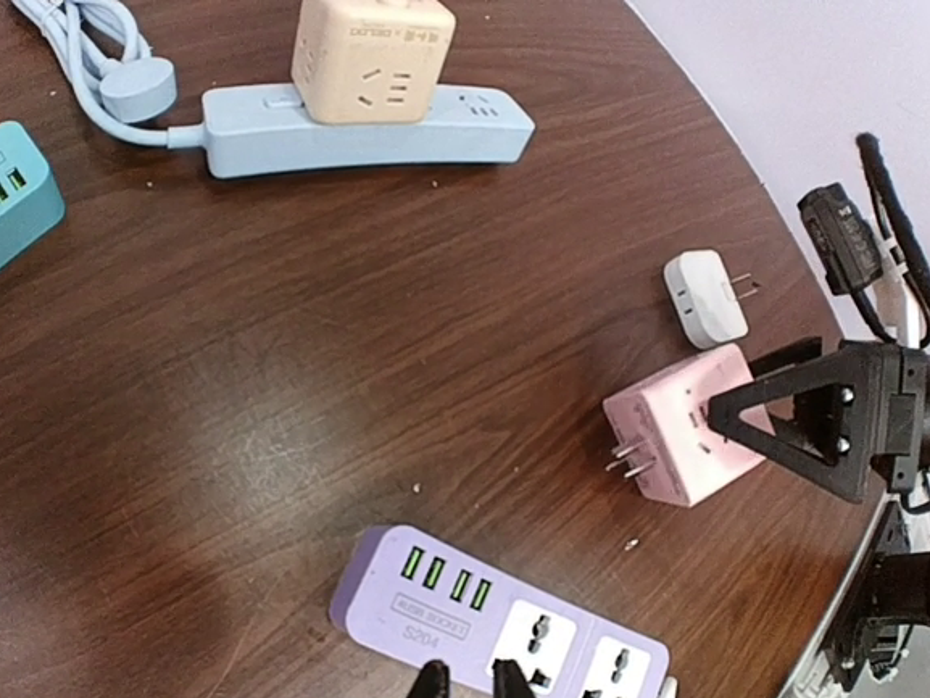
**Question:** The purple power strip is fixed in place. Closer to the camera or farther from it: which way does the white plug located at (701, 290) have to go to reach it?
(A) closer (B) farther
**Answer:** A

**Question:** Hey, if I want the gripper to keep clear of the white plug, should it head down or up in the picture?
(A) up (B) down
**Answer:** B

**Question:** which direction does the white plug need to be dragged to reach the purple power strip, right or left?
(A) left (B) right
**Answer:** A

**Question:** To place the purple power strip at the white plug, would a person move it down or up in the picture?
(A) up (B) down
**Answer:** A

